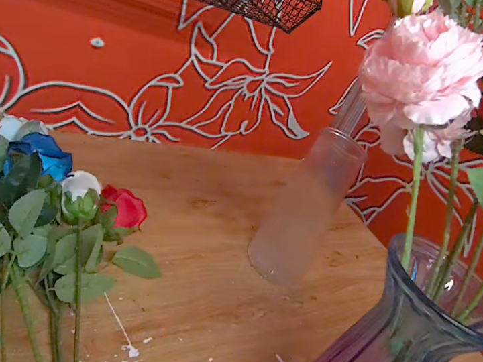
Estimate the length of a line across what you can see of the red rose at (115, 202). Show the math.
Physical size ≈ 6.0 cm
Endpoints: (101, 191), (140, 224)
Size in the image = √((140 - 101)² + (224 - 191)²) = 51 px
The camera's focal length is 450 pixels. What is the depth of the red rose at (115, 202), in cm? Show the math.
Depth = focal length × physical size / size in the image = 450 × 6.0 / 51 = 52.9 cm
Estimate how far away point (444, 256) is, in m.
0.38
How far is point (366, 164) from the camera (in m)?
0.99
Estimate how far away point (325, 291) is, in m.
0.65
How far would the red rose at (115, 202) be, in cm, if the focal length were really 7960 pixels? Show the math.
Depth = focal length × physical size / size in the image = 7960 × 6.0 / 51 = 936.5 cm
